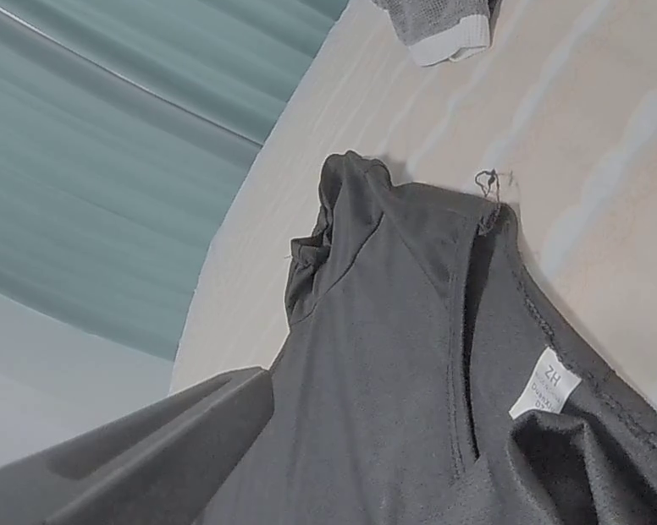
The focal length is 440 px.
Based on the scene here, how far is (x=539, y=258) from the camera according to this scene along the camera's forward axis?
16.4cm

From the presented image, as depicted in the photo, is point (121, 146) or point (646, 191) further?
point (121, 146)

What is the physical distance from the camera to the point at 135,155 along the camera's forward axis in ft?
5.941

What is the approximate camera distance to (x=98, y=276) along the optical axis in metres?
2.235

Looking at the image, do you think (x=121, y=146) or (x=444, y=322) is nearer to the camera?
(x=444, y=322)

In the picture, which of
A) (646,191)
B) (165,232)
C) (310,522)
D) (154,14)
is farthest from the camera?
(165,232)

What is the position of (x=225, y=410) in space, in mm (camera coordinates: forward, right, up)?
(91, -21, -30)

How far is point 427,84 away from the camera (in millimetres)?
334

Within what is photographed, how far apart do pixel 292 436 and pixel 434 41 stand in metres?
0.321

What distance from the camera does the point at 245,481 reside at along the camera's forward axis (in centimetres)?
39.9

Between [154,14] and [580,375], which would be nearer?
[580,375]

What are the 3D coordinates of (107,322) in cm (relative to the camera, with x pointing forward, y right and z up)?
(246.4, -122.4, -36.1)

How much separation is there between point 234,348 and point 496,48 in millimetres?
530

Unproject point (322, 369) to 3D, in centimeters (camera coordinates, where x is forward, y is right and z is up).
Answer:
(31.8, -0.5, -7.4)

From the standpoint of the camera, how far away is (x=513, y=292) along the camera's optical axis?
0.168 metres

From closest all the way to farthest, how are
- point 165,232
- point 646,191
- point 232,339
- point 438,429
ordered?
point 646,191 → point 438,429 → point 232,339 → point 165,232

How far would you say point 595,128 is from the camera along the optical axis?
15.0 centimetres

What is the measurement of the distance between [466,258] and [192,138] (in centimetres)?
176.2

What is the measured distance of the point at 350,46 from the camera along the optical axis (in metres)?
0.710

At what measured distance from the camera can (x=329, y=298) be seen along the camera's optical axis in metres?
0.347

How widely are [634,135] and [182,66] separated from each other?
1.727 m

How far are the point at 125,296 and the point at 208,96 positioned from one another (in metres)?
1.209

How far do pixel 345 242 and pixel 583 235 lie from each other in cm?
22.1
